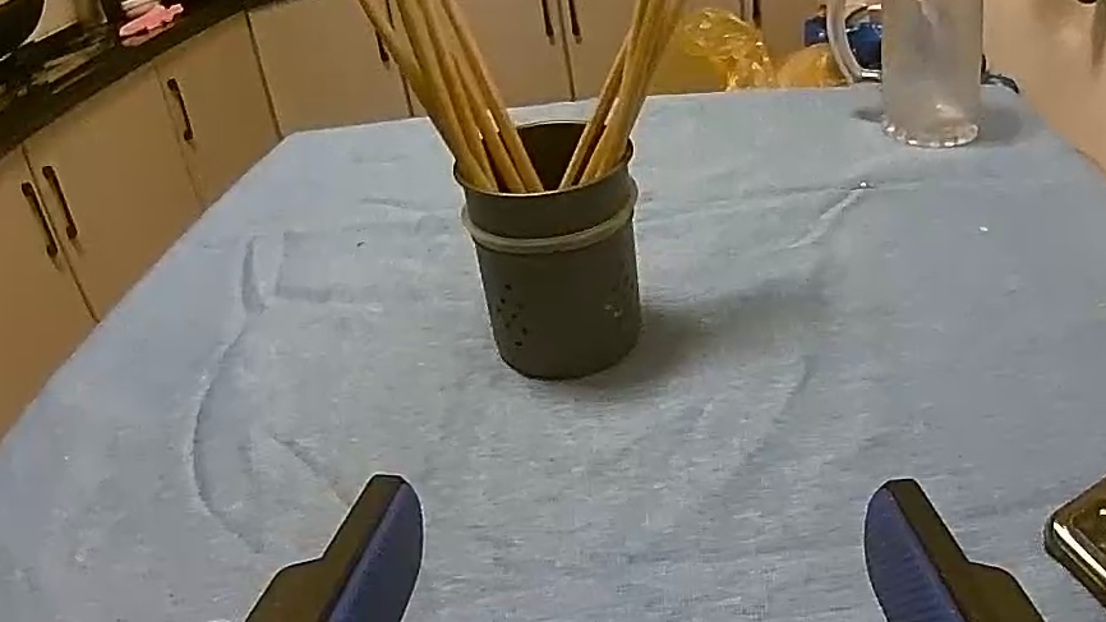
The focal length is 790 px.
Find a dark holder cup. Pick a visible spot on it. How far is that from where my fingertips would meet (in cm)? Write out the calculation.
Where the fingertips would meet: pixel (649, 498), depth ≈ 12.9 cm
Dark holder cup: pixel (561, 284), depth ≈ 34.0 cm
Forward = object depth - fingertip depth = 34.0 - 12.9 = 21.1 cm
Right of the fingertips ≈ -3.6 cm
Down from the fingertips ≈ -3.6 cm
Distance = sqrt(forward^2 + right^2 + down^2) = sqrt(21.1^2 + (-3.6)^2 + (-3.6)^2) = 21.7 cm
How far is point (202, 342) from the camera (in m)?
0.421
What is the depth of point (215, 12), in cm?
140.4
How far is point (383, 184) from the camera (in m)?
0.590
